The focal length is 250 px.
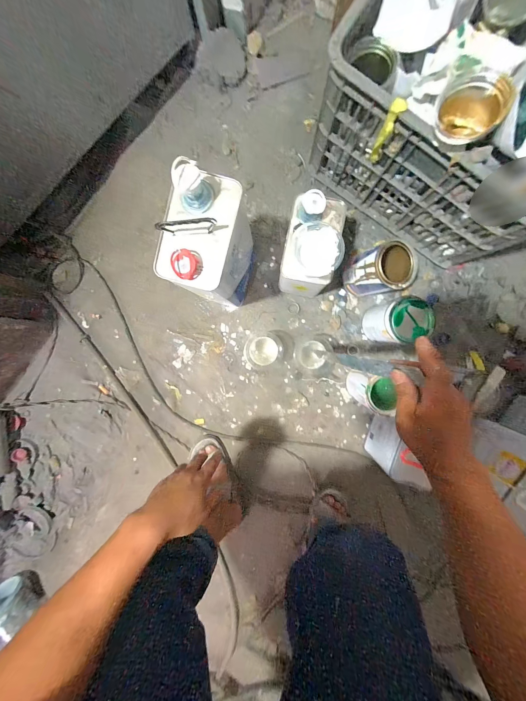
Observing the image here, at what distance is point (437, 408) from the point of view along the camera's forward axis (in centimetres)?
26.4

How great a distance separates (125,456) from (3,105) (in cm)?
84.1

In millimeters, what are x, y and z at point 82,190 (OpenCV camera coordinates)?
(-498, -442, 699)

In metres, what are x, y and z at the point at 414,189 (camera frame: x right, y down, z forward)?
(0.310, -0.329, 0.517)

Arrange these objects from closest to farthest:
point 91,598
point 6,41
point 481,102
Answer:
point 91,598 < point 481,102 < point 6,41

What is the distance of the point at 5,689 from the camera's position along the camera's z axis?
0.683ft

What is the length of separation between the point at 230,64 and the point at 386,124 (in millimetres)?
521

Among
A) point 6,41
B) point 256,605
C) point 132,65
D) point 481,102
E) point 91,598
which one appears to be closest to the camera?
point 91,598

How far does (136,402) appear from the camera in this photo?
726 mm

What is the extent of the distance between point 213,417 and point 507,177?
0.762 m

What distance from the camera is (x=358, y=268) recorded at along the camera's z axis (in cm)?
58.9

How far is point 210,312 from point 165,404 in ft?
0.960

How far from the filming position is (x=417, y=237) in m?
0.640

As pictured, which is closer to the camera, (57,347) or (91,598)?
(91,598)

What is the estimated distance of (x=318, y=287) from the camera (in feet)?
2.206

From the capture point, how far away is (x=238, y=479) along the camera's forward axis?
71.2 centimetres

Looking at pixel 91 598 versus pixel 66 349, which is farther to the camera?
pixel 66 349

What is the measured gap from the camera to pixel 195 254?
392 millimetres

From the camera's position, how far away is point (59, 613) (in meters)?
0.244

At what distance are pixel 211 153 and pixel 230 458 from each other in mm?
844

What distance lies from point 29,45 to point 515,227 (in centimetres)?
97.4

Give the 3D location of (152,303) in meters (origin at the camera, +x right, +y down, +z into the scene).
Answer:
(-0.310, -0.131, 0.706)

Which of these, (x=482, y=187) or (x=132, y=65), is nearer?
(x=482, y=187)
